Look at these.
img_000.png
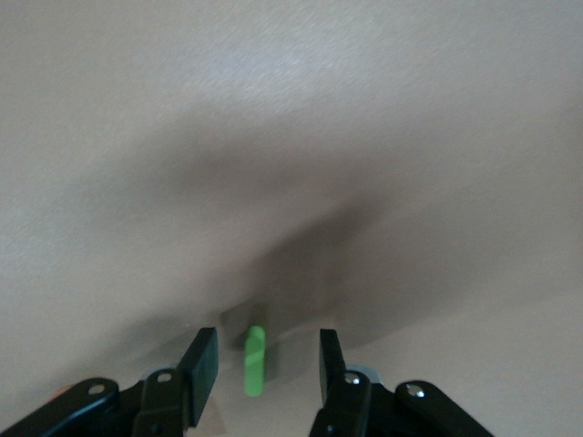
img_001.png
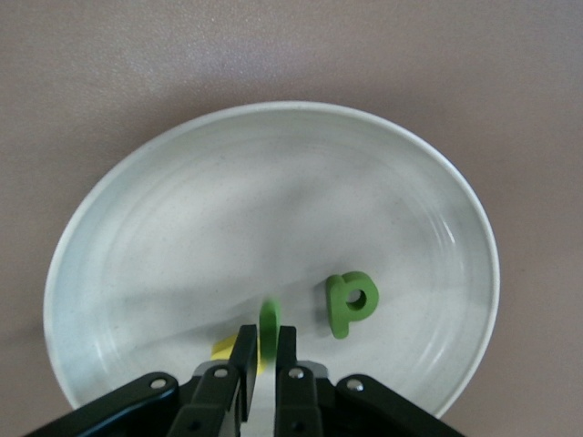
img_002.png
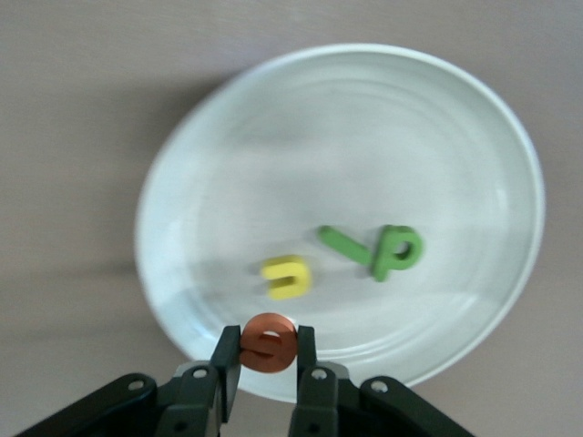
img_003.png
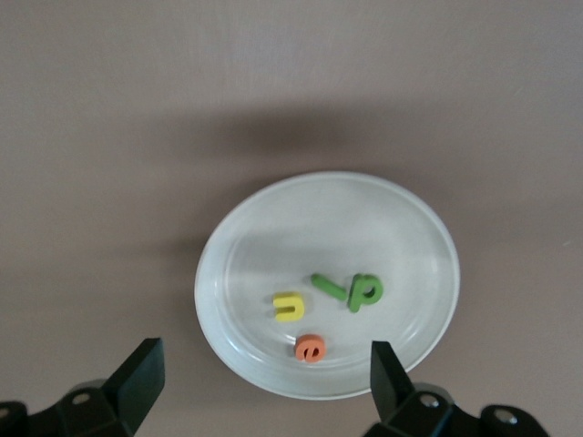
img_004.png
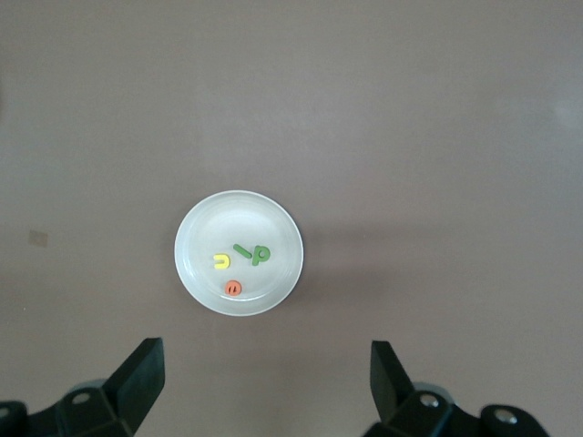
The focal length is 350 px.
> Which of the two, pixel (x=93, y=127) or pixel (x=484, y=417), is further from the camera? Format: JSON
{"value": "pixel (x=93, y=127)"}
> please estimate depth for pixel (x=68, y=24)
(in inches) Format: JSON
{"value_in": 20.6}
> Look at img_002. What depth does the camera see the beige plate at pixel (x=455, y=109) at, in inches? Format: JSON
{"value_in": 6.4}
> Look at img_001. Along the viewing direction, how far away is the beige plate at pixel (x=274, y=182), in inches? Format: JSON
{"value_in": 6.1}
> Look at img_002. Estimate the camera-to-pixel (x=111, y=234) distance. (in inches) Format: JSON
{"value_in": 7.4}
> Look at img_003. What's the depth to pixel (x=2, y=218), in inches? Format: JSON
{"value_in": 10.4}
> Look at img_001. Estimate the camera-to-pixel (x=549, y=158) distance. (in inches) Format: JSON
{"value_in": 6.7}
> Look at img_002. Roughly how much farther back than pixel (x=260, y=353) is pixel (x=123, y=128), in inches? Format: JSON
{"value_in": 0.9}
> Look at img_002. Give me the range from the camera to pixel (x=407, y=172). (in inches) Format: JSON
{"value_in": 7.1}
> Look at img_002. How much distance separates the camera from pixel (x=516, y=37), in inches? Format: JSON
{"value_in": 6.3}
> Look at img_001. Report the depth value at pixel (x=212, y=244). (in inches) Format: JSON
{"value_in": 6.3}
